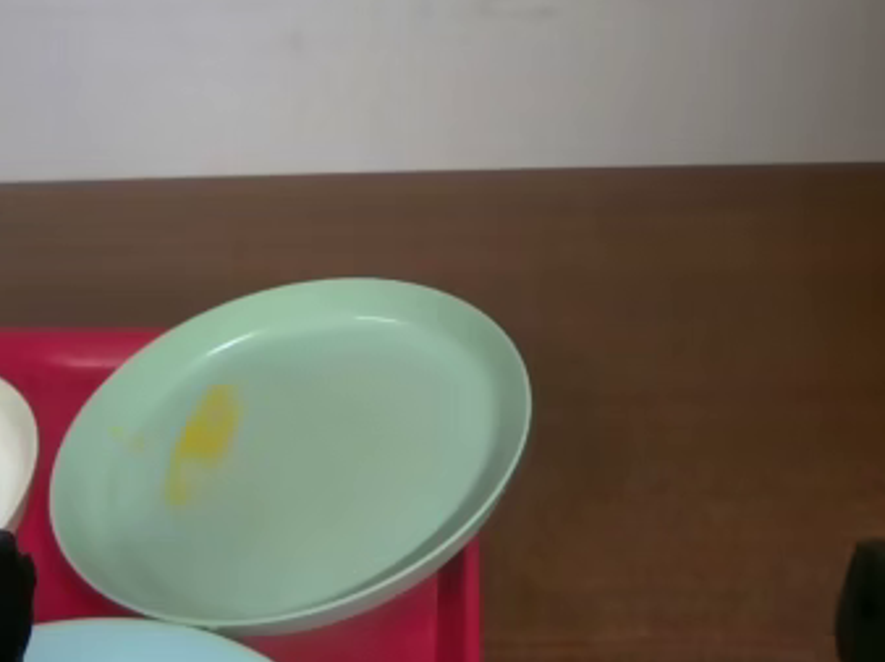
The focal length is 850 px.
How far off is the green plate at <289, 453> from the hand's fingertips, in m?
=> roughly 0.263 m
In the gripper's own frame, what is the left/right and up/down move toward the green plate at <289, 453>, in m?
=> left by 0.059 m, down by 0.143 m
